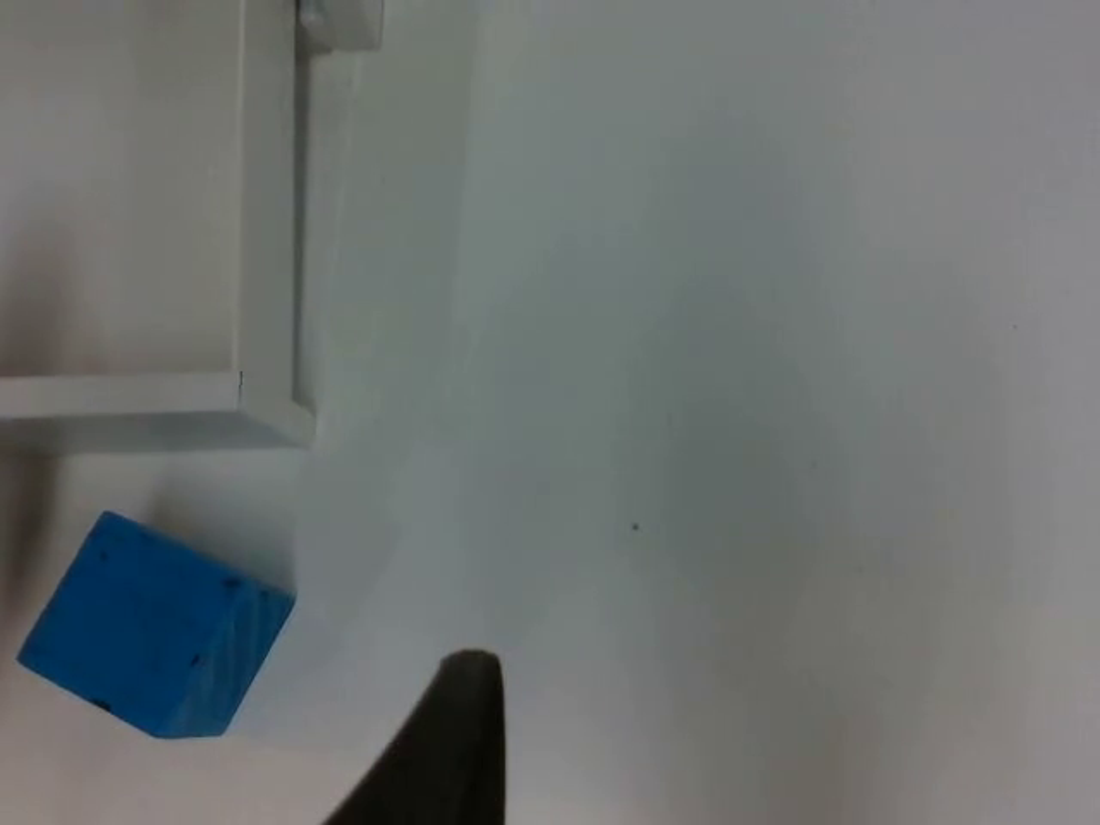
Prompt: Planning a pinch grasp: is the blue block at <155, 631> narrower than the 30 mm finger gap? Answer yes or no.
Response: no

